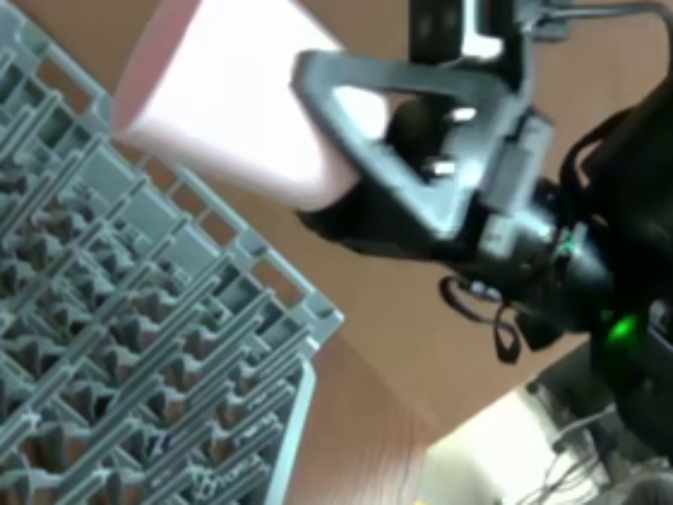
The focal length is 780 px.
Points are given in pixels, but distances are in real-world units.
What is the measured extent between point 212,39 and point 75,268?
47.8cm

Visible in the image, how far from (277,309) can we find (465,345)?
0.297 meters

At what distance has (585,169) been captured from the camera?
36.4 centimetres

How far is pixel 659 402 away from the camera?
34.3cm

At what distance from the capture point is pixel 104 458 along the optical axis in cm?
56.0

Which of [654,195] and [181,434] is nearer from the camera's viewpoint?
[654,195]

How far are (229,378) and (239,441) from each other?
2.69 inches

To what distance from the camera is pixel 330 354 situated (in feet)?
3.172

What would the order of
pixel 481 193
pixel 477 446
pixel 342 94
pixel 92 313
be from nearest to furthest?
pixel 342 94 → pixel 481 193 → pixel 92 313 → pixel 477 446

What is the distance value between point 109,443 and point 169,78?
387mm

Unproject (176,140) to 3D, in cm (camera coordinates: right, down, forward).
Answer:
(-5.3, -3.7, 26.1)

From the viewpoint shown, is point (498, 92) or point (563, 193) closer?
point (498, 92)

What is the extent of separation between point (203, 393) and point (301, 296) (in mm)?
171

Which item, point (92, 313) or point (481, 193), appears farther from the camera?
point (92, 313)

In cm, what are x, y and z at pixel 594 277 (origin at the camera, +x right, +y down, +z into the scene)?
(11.6, 1.2, 35.6)

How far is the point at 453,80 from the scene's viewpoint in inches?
11.28

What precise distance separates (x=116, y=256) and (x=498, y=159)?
52.0 centimetres

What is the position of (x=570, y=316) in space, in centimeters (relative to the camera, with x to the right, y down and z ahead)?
(10.7, 2.9, 35.9)

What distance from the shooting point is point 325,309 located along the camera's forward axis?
820mm

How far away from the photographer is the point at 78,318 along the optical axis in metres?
0.644

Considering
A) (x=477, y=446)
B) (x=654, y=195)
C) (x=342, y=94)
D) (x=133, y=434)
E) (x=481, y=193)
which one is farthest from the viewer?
(x=477, y=446)

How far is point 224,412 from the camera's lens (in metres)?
0.710

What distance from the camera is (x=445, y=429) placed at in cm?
104.5
